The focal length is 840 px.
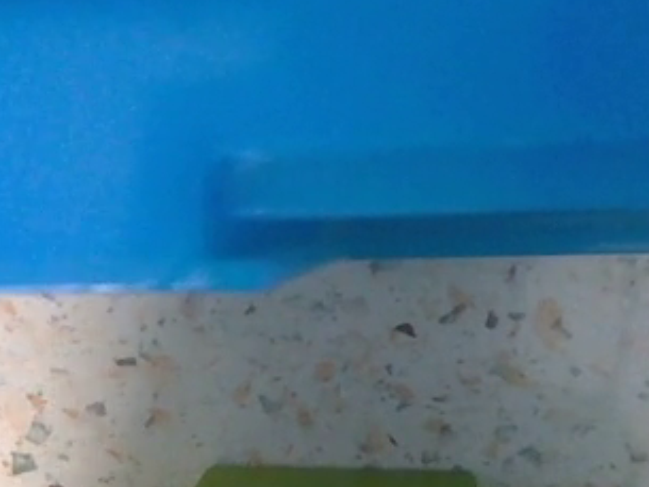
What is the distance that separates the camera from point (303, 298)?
9.6cm

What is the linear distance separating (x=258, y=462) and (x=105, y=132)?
65 millimetres

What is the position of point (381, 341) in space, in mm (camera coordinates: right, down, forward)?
(7, 11, 96)

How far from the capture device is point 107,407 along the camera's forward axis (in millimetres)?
99

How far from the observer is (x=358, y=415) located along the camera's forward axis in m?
0.096

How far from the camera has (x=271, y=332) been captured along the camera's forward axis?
97mm

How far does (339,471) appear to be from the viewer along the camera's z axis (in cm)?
9.5

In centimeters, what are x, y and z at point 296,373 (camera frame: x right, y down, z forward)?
(-0.3, 1.5, 9.7)

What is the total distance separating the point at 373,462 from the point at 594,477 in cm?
2.5

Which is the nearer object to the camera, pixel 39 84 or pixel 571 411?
pixel 39 84

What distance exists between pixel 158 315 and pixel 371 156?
0.207ft

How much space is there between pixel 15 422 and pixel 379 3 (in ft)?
0.264

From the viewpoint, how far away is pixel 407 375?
96 millimetres

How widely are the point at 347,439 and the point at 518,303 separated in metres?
0.025

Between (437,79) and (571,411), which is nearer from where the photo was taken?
(437,79)

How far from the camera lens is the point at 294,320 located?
0.317 feet

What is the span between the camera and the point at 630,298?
93 mm

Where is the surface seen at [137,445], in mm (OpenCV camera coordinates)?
(-23, 24, 99)

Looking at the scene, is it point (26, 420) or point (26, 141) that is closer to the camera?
point (26, 141)

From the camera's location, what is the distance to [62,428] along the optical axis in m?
0.100

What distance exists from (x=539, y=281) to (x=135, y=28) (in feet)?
0.212
